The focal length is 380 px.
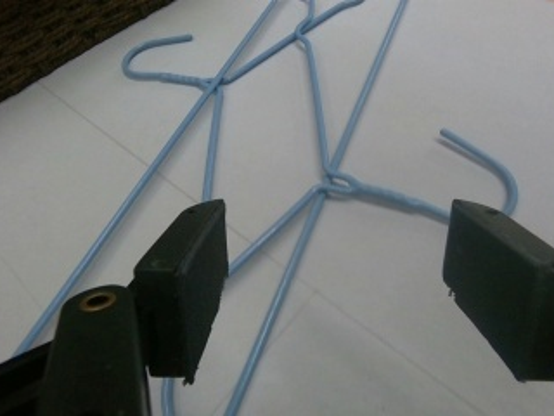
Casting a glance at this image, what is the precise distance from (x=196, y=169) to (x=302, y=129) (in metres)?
0.07

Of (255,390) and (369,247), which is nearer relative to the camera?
(255,390)

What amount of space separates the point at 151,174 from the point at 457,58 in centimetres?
22.2

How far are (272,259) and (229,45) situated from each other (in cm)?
19.7

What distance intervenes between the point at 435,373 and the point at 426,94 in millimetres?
173

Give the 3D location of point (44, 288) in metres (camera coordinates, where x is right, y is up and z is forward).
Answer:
(-0.121, -0.042, 0.202)

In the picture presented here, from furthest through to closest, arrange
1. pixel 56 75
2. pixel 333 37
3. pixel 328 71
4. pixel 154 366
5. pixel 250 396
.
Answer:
1. pixel 56 75
2. pixel 333 37
3. pixel 328 71
4. pixel 250 396
5. pixel 154 366

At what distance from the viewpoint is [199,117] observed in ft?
0.86

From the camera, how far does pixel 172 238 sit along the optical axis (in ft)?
0.27

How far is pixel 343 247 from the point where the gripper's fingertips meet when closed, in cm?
7.9

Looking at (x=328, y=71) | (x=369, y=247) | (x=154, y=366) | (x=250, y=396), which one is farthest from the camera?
(x=328, y=71)

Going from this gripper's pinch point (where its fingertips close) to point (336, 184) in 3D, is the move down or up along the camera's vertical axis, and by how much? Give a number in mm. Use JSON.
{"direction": "up", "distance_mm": 22}

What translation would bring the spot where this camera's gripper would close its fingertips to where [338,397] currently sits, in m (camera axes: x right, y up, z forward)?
(0.009, -0.068, 0.039)

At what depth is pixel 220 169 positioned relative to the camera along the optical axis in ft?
0.76

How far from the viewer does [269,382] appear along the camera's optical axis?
0.519 feet

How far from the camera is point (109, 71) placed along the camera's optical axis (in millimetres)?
308

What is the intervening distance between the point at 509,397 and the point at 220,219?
0.13 m

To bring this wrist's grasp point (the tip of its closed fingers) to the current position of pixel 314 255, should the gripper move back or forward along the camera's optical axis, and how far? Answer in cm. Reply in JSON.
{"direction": "forward", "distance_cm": 7.6}

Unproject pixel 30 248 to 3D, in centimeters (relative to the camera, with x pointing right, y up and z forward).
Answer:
(-13.8, -2.3, 21.8)

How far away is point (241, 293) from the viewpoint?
0.599ft

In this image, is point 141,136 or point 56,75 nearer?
point 141,136

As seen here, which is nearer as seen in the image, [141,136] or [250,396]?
[250,396]

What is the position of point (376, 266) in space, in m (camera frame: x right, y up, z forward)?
(0.048, -0.028, 0.179)

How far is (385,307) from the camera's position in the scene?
0.549ft

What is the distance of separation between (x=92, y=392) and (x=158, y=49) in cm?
31.8

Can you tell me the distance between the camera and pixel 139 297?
0.07m

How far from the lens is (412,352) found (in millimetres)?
155
